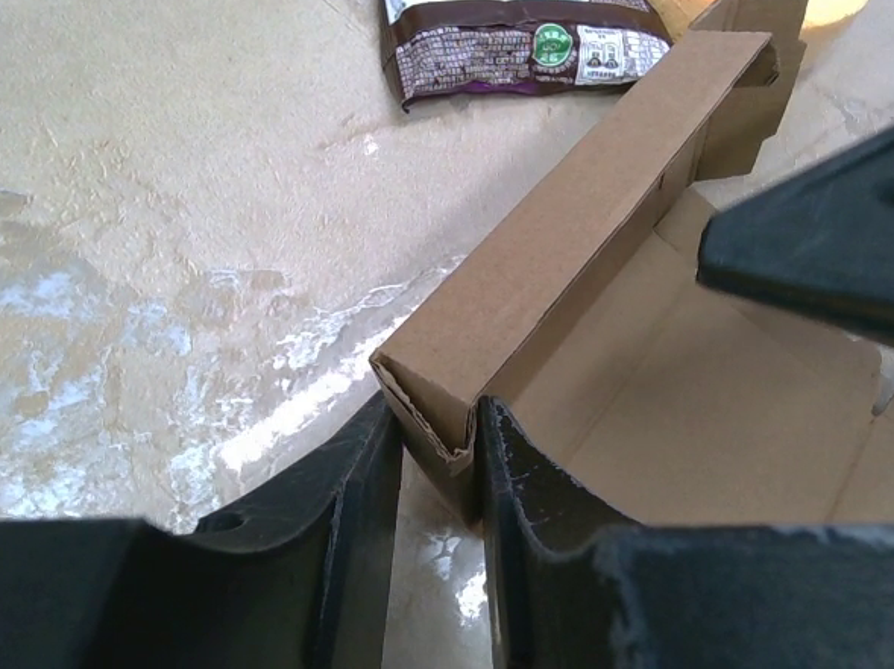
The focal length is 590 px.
Suppose I mirror this picture across its vertical axis. Would the paper box at [698, 407] then appear on the left or right?

left

Would tapping the paper box at [698, 407] from the left move it closer to the middle of the image?

no

